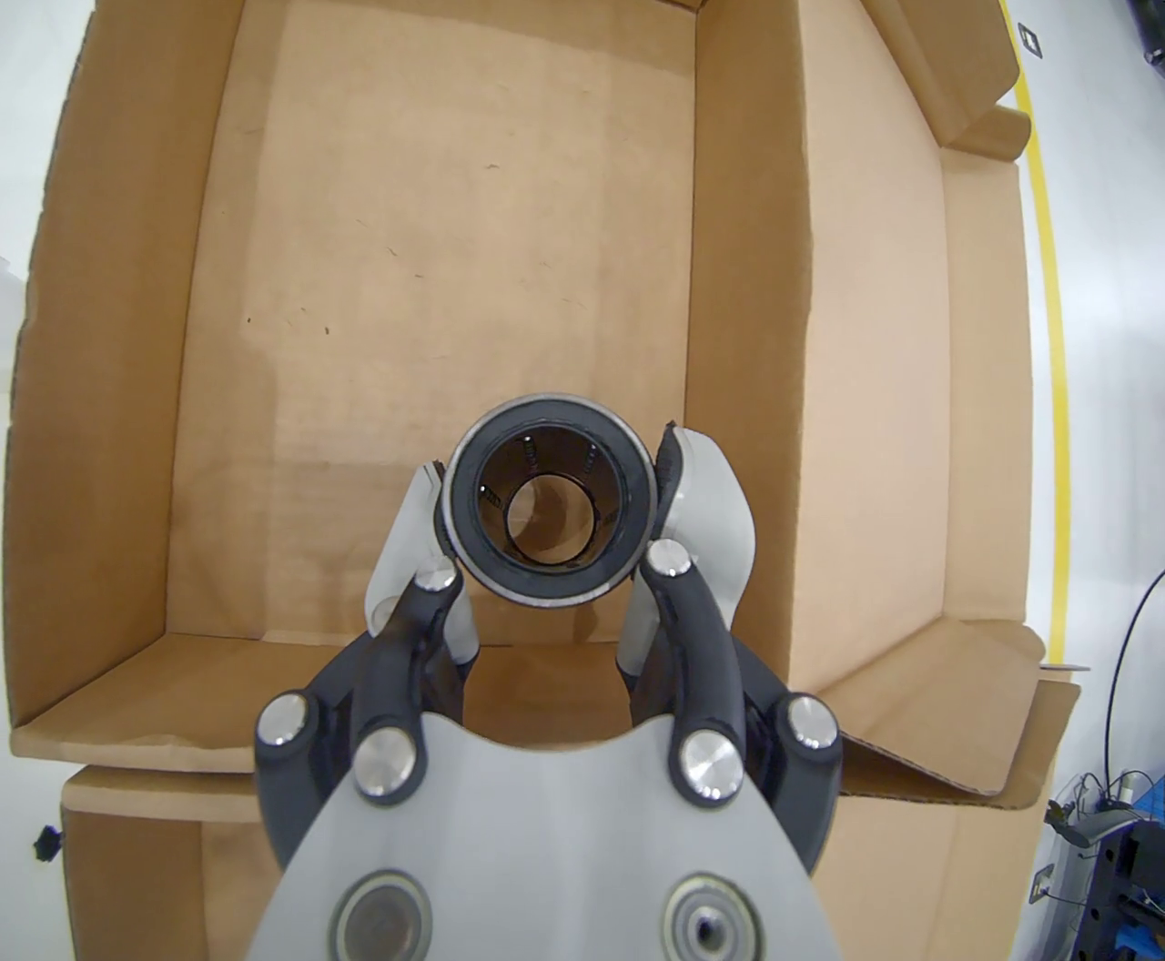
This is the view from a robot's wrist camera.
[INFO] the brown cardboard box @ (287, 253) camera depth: 16.4 cm
